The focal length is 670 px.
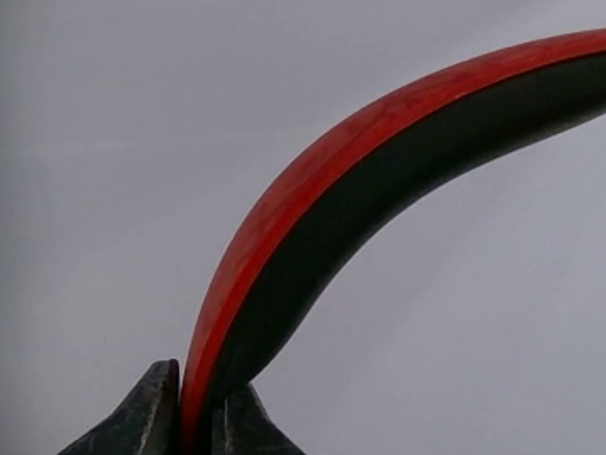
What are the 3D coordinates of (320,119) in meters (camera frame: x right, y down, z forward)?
(0.020, -0.137, 0.877)

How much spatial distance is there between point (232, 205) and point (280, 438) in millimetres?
779

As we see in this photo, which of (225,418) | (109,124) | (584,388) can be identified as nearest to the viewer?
(225,418)

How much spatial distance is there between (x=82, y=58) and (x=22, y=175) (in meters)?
0.18

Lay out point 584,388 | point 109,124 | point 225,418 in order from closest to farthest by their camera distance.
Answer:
point 225,418 < point 584,388 < point 109,124

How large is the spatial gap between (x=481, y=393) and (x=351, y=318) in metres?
0.18

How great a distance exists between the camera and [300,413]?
81.7 cm

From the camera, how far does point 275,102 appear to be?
881 millimetres

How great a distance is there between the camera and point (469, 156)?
118mm

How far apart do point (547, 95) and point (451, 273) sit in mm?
736

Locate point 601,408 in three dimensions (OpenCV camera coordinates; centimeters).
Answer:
(35.2, 21.6, 81.1)

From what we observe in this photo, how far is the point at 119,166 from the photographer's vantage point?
0.87 m

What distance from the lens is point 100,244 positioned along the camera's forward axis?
2.811ft

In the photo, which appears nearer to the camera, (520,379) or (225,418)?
(225,418)

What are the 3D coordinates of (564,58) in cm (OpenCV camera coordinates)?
(4.2, -2.7, 11.7)

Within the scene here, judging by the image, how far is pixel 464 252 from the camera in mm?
839

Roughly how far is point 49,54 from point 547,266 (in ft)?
2.29

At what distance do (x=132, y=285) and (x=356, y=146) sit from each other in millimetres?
779

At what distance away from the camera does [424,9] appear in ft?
2.93

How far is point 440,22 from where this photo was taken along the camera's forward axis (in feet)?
2.93

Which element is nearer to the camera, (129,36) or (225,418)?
(225,418)

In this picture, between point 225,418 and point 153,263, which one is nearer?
point 225,418

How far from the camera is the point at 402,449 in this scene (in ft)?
2.66
